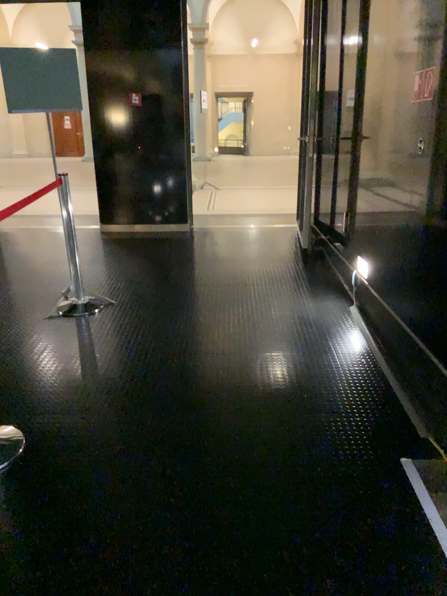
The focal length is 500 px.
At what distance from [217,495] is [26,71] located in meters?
2.93

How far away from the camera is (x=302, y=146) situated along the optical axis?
4735 mm

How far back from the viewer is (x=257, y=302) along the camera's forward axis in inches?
156

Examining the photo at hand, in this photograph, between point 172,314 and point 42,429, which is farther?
point 172,314

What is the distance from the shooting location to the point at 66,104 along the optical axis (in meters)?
3.41

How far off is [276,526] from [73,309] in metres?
2.45

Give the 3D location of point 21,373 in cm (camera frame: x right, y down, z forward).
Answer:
(-119, 44, 297)

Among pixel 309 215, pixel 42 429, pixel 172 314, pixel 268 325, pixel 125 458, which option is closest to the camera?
pixel 125 458

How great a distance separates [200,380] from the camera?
2.85 metres

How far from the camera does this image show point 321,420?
2.50 metres

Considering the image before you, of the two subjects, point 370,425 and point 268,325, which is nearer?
point 370,425

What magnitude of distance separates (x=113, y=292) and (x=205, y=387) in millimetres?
1722

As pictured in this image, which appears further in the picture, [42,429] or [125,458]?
[42,429]

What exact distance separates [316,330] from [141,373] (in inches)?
48.3

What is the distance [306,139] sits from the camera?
4671 millimetres

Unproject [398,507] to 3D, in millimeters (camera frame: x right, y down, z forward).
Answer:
(678, 811, 1956)

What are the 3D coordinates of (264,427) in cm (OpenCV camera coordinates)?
(20, 63, 246)

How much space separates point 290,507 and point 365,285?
194 centimetres

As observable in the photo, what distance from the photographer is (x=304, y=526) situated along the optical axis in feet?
6.21

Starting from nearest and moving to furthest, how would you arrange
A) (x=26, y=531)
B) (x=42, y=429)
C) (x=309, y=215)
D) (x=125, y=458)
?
1. (x=26, y=531)
2. (x=125, y=458)
3. (x=42, y=429)
4. (x=309, y=215)

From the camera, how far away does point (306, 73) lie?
4.53m

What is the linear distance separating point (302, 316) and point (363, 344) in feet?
1.87

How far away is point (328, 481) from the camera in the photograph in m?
2.10
